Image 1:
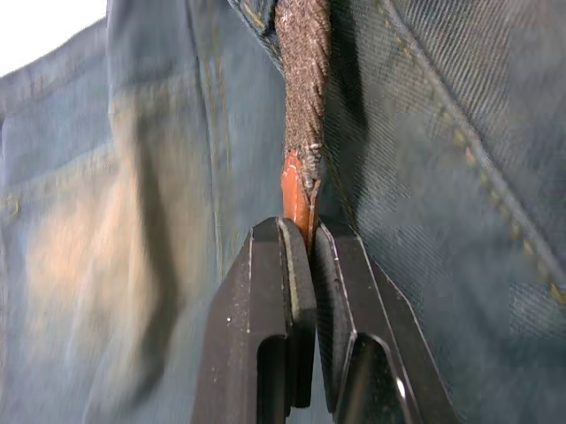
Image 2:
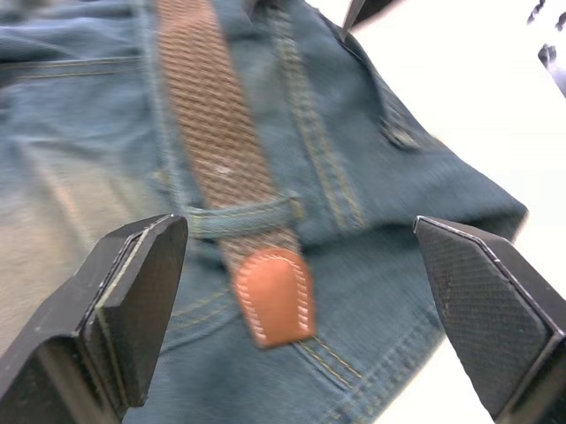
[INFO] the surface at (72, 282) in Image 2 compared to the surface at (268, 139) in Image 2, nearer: the surface at (72, 282) in Image 2
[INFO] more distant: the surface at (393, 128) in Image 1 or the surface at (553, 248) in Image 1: the surface at (393, 128) in Image 1
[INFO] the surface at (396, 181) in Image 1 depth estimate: 10 centimetres
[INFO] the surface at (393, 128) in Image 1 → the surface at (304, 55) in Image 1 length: 3 centimetres
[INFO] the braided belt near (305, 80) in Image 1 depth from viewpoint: 9 centimetres
